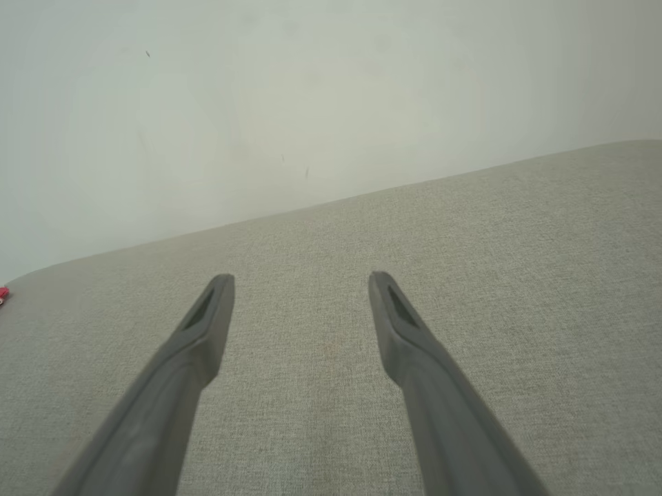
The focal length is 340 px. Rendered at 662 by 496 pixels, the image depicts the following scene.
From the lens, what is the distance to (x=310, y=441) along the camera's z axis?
0.585 feet

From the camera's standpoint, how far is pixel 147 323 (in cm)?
30.1

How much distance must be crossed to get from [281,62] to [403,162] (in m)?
0.249

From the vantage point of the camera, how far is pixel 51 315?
364mm

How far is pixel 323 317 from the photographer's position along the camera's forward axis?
253 mm

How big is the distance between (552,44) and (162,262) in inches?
24.05

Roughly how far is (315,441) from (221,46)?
56.4cm

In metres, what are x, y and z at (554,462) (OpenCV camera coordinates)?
(0.103, 0.098, 0.147)

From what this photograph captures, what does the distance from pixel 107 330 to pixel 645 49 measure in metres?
0.771

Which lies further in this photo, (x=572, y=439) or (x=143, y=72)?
(x=143, y=72)

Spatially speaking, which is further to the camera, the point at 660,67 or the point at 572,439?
the point at 660,67

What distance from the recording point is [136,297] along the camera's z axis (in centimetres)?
34.9

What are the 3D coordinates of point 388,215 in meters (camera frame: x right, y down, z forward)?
(0.062, -0.035, 0.371)

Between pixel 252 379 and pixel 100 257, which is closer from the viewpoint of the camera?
pixel 252 379

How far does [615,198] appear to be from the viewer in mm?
301

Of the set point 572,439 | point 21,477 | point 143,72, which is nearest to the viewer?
point 572,439

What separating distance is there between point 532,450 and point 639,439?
46mm

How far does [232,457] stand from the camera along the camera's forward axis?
0.181m

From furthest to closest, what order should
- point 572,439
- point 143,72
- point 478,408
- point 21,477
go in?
point 143,72, point 21,477, point 572,439, point 478,408

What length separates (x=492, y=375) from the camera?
186 millimetres

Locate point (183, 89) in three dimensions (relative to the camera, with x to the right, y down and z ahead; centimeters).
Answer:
(-24.2, -26.0, 55.8)

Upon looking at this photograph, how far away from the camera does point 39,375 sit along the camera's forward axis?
27.6 cm

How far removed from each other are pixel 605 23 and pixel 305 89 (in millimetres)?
425
